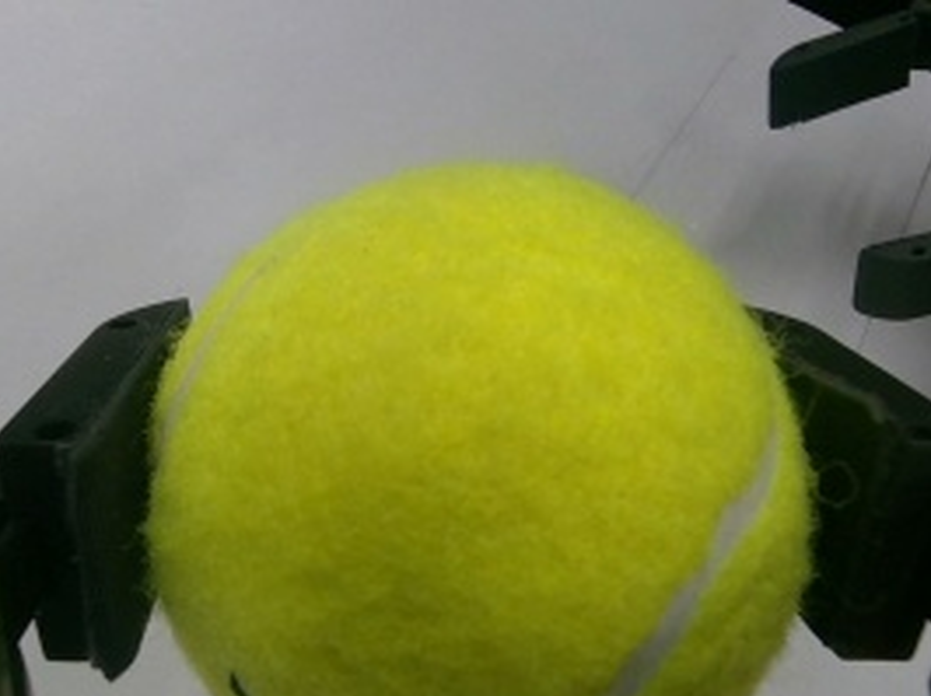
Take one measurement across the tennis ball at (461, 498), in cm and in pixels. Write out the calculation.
True span ≈ 5.2 cm
Edge pixels: (152, 498), (806, 498)
Span in the image = 806 - 152 = 654 px
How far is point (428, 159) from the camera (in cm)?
26.6
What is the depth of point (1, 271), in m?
0.214
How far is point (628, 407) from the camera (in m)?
0.050
